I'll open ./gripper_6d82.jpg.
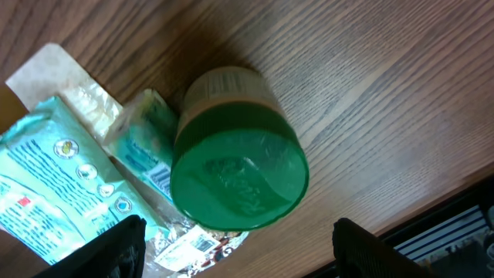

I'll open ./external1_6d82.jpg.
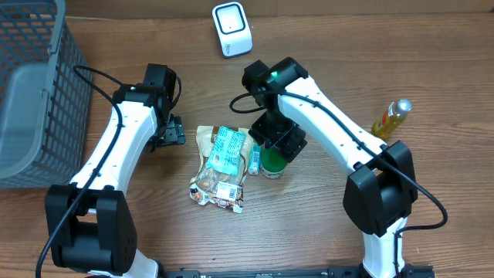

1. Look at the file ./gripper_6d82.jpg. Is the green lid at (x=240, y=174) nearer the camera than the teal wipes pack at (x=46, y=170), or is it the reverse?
the green lid
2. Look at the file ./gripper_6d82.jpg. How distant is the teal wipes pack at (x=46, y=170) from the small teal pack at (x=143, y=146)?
roughly 2.9 inches
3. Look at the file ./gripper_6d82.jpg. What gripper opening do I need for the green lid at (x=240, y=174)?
roughly 2.4 inches
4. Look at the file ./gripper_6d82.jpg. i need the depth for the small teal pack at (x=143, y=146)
roughly 5.3 inches
